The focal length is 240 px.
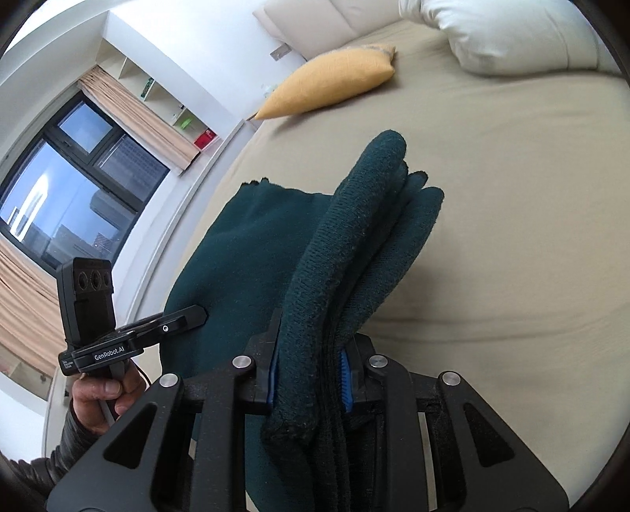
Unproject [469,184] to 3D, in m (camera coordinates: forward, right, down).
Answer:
(0.236, 0.196, -0.082)

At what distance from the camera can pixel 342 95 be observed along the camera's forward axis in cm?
54.2

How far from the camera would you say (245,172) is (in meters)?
0.71

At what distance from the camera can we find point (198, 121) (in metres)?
2.21

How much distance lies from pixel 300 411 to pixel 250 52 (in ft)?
7.95

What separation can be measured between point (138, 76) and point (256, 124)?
1.71m

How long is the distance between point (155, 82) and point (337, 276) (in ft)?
9.37

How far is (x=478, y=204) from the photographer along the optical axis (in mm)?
219

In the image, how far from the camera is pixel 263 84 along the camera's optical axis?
182.2 centimetres

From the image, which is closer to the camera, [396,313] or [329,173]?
[396,313]

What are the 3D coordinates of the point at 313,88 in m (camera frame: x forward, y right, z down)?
(0.550, 0.020, -0.445)

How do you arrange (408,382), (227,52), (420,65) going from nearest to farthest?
(408,382)
(420,65)
(227,52)

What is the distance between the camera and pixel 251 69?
5.586ft

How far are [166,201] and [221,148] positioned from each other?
98.2 centimetres

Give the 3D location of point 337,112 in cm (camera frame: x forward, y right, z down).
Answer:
(57.1, 8.2, -37.3)

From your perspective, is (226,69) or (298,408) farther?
(226,69)

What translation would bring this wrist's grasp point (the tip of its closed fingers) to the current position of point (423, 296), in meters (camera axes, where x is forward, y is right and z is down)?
(0.083, 0.112, 0.005)

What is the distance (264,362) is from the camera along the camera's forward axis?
0.08 meters

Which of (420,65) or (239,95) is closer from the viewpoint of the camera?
(420,65)

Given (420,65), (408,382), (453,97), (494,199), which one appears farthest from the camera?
(420,65)

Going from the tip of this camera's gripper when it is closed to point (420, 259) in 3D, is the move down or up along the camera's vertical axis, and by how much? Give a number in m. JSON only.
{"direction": "up", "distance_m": 0.030}

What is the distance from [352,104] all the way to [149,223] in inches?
94.59

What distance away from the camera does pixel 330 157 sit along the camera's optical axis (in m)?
0.45

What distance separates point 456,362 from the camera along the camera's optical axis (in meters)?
0.16

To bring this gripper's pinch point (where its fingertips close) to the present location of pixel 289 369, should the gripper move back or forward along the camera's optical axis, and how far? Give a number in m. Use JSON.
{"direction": "back", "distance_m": 0.052}

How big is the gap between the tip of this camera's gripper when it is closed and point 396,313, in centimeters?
12.9

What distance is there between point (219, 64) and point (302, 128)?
6.103 feet
